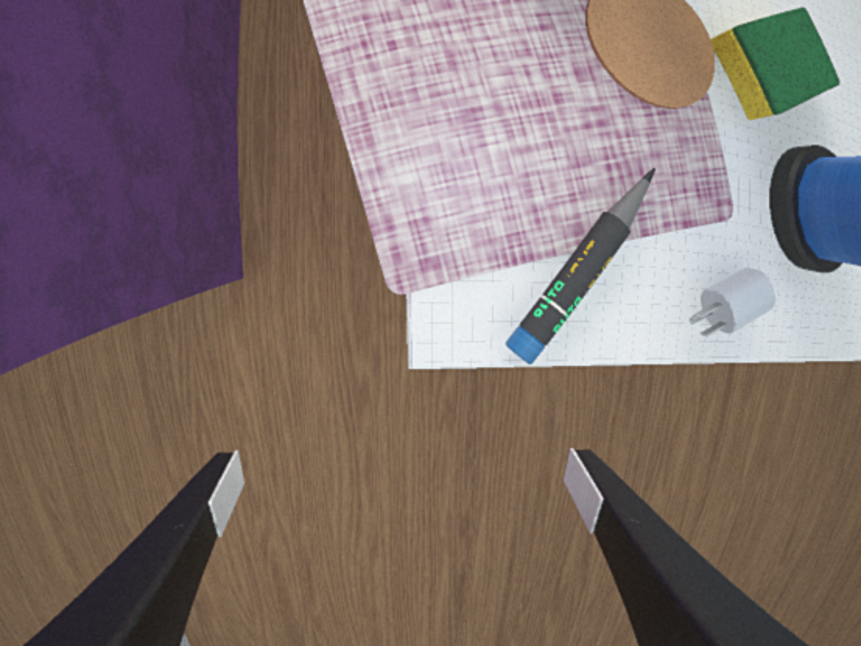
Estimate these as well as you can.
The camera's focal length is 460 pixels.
Question: How far must you still advance to be level with the marker @ column 578, row 274? (in centimeters) Digits only.
Answer: 10.7

Question: is the sponge @ column 776, row 63 on the gripper's right side
True or false?
Answer: true

Question: In the wrist view, how should the gripper be shifted to sit in line with the marker @ column 578, row 274? (in centimeters) Digits only. Use signs: + is right and up.
Answer: 9.2, 4.2

Question: Compute the lateral displacement of the surface at column 2, row 279 from the center of the fingertips. (in centimeters) Digits only. Positive means right.
Answer: -35.5

